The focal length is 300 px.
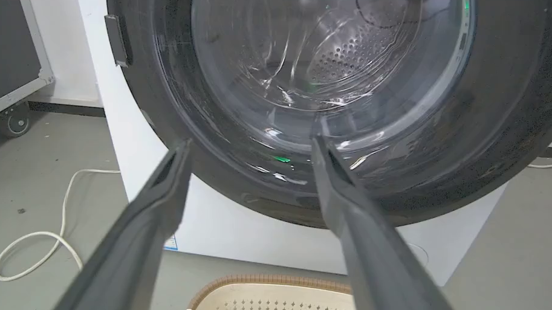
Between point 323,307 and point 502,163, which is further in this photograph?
point 323,307

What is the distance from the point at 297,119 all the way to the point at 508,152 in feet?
0.842

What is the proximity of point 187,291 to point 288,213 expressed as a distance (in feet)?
0.952

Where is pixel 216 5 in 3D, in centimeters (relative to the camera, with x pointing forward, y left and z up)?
(35.4, 7.5, 18.8)

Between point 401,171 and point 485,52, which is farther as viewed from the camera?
point 401,171

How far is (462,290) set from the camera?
62.8 centimetres

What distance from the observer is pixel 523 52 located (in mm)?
297

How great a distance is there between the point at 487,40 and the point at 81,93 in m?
1.247

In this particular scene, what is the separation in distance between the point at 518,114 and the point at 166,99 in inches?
16.37

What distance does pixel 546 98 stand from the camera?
1.000 feet

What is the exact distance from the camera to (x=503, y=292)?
626 mm

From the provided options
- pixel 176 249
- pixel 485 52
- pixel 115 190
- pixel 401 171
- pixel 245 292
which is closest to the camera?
pixel 485 52

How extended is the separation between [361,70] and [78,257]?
674 mm

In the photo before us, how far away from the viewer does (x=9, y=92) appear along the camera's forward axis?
0.878 meters

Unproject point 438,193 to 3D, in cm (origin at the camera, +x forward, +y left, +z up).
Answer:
(37.6, -19.9, -4.7)

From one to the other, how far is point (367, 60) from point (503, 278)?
23.13 inches

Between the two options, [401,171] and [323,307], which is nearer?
[401,171]

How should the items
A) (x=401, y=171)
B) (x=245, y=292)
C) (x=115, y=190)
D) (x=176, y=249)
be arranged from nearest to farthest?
(x=401, y=171) → (x=245, y=292) → (x=176, y=249) → (x=115, y=190)

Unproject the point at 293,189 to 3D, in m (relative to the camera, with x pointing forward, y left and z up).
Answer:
(0.433, -0.024, -0.050)

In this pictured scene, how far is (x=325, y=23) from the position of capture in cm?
37.6

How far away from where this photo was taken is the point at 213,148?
1.368 feet

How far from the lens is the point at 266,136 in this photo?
0.437 metres

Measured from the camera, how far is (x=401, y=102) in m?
0.396
